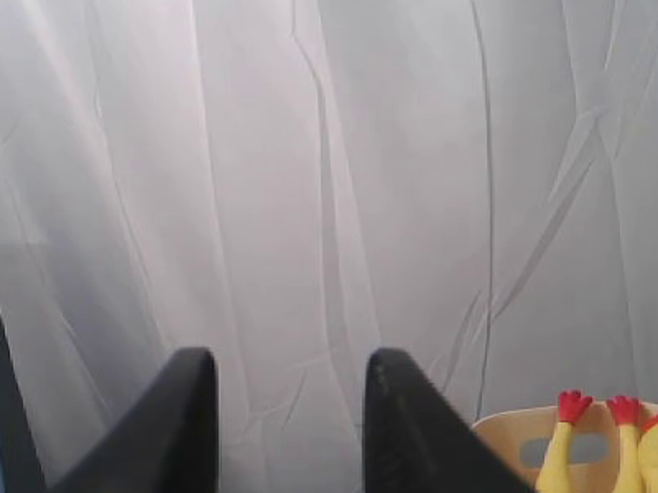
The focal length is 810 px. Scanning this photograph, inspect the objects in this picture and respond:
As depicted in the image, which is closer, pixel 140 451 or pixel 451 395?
pixel 140 451

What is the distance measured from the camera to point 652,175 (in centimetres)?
81.9

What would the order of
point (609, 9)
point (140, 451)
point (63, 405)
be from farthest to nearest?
point (63, 405), point (609, 9), point (140, 451)

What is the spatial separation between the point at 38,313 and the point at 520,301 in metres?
0.536

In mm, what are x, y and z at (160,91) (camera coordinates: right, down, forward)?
(-173, -159, 815)

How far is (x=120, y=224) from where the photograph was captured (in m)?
0.855

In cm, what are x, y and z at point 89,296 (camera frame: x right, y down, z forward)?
(-26.7, 5.6, 89.7)

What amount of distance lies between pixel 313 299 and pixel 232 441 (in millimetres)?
189

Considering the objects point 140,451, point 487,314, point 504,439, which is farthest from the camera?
point 487,314

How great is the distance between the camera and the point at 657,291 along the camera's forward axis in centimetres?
84.7

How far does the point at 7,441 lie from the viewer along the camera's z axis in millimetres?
1039

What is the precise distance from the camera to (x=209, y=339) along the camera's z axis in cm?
87.5

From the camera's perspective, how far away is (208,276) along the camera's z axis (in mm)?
858

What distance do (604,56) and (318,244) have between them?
1.097ft

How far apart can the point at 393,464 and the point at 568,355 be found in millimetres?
807

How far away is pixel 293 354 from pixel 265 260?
0.106 meters

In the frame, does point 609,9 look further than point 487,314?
No

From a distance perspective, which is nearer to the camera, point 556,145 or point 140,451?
point 140,451

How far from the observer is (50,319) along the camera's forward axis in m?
0.927

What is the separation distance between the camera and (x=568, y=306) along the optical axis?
2.789ft

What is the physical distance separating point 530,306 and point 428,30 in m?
0.299

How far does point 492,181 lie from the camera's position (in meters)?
0.820

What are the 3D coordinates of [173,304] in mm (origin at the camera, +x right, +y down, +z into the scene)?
(-168, 63, 871)
